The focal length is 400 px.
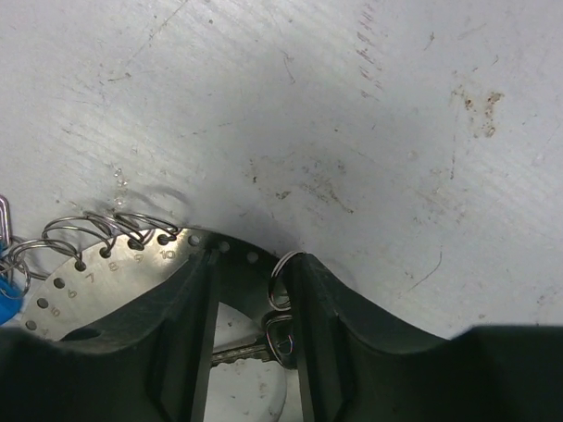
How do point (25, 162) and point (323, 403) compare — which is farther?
point (25, 162)

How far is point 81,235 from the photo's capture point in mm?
148

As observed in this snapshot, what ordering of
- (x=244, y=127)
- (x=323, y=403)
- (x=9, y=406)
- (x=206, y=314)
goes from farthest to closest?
(x=244, y=127)
(x=206, y=314)
(x=323, y=403)
(x=9, y=406)

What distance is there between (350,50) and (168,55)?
0.060m

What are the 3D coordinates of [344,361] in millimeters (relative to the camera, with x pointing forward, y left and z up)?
(63, -10, -23)

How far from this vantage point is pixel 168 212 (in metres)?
0.147

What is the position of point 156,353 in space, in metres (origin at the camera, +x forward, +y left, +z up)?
(0.061, 0.019, -0.022)

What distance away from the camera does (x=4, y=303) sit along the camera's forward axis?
0.497ft

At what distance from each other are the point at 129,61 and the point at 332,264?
0.103 m

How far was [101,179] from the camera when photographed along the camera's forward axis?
14.2cm

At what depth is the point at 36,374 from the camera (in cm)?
3.4

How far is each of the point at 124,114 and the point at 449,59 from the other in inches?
4.35

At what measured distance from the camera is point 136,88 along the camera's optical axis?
0.132 metres

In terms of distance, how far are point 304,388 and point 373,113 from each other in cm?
9.0

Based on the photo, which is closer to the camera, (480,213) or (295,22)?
(295,22)

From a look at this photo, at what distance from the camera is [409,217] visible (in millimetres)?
151

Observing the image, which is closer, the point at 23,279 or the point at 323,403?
the point at 323,403

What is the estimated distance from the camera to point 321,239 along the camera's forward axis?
0.501ft

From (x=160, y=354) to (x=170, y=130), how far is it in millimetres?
92

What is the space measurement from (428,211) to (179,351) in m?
0.108

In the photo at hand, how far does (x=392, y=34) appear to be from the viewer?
13.1cm

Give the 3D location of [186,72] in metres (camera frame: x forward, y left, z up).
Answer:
(0.131, 0.032, 0.046)

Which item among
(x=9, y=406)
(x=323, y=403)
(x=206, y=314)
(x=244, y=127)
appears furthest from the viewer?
(x=244, y=127)
